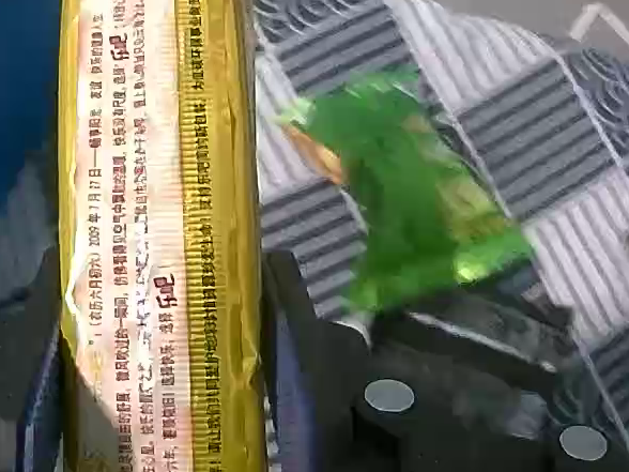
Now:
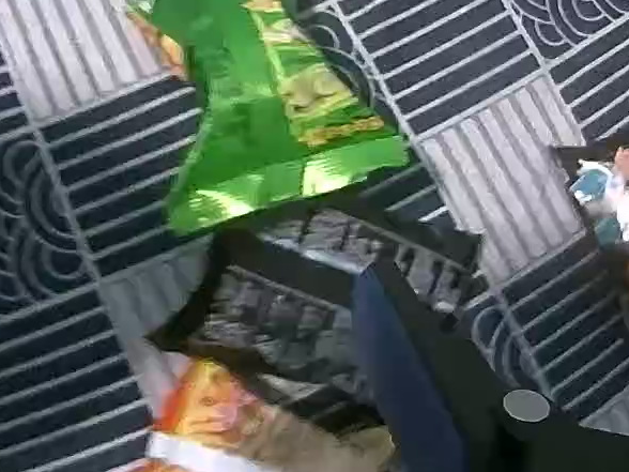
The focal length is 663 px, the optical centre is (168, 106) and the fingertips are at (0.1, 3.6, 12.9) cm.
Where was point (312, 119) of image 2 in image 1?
[461, 221]
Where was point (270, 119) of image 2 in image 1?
[428, 222]
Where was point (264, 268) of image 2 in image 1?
[412, 340]
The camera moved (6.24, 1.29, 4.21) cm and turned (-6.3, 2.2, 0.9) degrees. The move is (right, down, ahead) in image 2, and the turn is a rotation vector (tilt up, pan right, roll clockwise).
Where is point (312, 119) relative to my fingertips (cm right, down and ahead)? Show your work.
Match in image 1: (461, 221)
Lens distortion: too large to triangulate
Estimated depth ≈ 21.4 cm
Right of the camera = (x - centre x) × depth / focal length = (312 - 168) × 21.4 / 663 = 4.6 cm
Down from the camera = (y - centre y) × depth / focal length = (119 - 106) × 21.4 / 663 = 0.4 cm
Offset = (right, down, depth) - fingertips = (4.6, 0.4, 21.4) - (0.1, 3.6, 12.9) = (4.5, -3.2, 8.5) cm
If I closed now, would that point be between the fingertips? no
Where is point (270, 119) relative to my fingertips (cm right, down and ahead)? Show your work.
Match in image 1: (428, 222)
Lens distortion: too large to triangulate
Estimated depth ≈ 21.5 cm
Right of the camera = (x - centre x) × depth / focal length = (270 - 168) × 21.5 / 663 = 3.3 cm
Down from the camera = (y - centre y) × depth / focal length = (119 - 106) × 21.5 / 663 = 0.4 cm
Offset = (right, down, depth) - fingertips = (3.3, 0.4, 21.5) - (0.1, 3.6, 12.9) = (3.2, -3.2, 8.6) cm
If I closed now, would that point be between the fingertips? no
